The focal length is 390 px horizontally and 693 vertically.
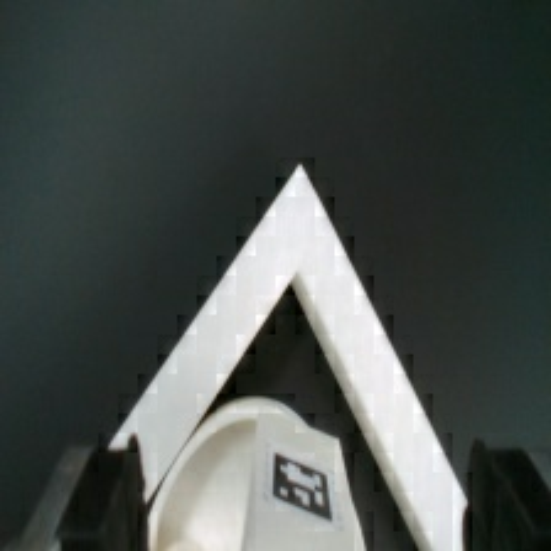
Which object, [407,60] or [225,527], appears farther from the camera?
[407,60]

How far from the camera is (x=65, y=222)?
0.19 metres

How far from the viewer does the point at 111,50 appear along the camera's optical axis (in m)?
0.20

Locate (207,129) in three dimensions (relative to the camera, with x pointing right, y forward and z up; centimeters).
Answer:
(-3.8, 20.4, 4.2)

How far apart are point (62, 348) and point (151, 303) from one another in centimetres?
4.3

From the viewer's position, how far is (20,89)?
196mm

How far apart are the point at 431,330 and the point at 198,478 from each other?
0.13m

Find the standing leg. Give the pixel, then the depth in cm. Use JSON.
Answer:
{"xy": [266, 478], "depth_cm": 12.9}

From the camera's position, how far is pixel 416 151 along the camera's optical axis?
0.22 meters

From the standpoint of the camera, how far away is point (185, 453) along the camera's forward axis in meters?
0.16

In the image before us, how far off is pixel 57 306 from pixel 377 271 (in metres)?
0.16

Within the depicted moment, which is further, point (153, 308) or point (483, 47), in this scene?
point (483, 47)

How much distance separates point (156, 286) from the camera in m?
0.20

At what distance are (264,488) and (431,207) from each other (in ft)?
0.46

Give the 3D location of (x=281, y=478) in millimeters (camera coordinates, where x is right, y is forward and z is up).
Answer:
(1, 131, -39)

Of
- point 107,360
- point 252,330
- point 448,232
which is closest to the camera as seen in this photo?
point 252,330

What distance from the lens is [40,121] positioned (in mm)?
196

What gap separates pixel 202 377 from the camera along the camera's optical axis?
0.548 feet
